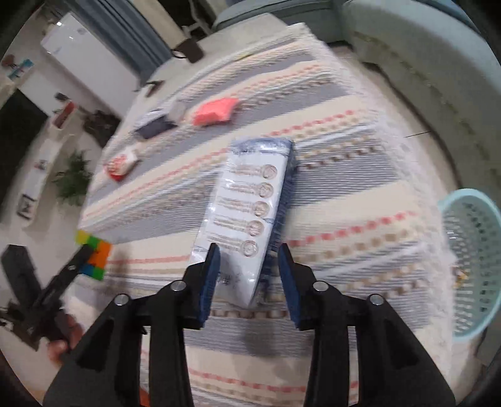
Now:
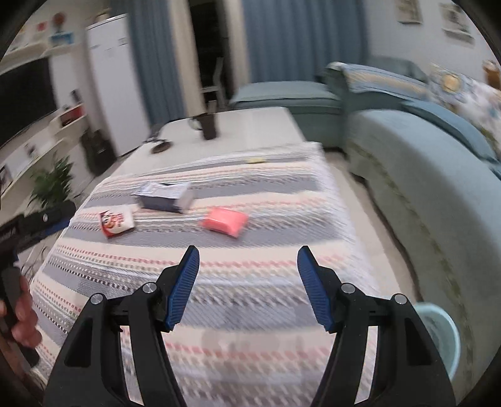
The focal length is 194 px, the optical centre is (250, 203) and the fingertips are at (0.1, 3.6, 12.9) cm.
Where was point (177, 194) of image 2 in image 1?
[168, 109]
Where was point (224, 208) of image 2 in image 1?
[215, 101]
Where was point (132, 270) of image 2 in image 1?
[140, 198]
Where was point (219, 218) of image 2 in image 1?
[210, 110]
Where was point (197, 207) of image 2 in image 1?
[191, 113]
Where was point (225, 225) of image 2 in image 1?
[215, 113]
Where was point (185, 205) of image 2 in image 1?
[179, 117]
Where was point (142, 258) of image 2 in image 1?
[148, 182]
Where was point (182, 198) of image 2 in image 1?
[173, 110]
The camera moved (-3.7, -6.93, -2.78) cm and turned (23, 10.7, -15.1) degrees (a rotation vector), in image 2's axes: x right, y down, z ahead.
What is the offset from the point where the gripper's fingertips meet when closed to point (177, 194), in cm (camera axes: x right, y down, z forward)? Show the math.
Match in image 1: (168, 109)
Lens distortion: too large to triangulate
Estimated depth ~ 34.4 cm
Right of the camera ~ -13.6 cm
Down from the camera ~ -1.6 cm
From the fingertips = (right, down, depth) - fingertips = (-13.6, -1.6, 34.4) - (0.1, 3.6, 12.9) = (-13.7, -5.2, 21.5) cm
Between the fingers? no
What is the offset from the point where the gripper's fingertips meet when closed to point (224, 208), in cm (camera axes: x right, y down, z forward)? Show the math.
Match in image 1: (215, 101)
Lens distortion: too large to triangulate
Estimated depth ~ 35.0 cm
Right of the camera = (x - centre x) * depth / focal length = (224 - 250) * 35.0 / 194 = -4.7 cm
Down from the camera = (y - centre y) * depth / focal length = (208 - 203) * 35.0 / 194 = 0.9 cm
From the fingertips = (right, down, depth) - fingertips = (-4.7, 0.9, 35.0) - (0.1, 3.6, 12.9) = (-4.8, -2.7, 22.1) cm
Between the fingers? no
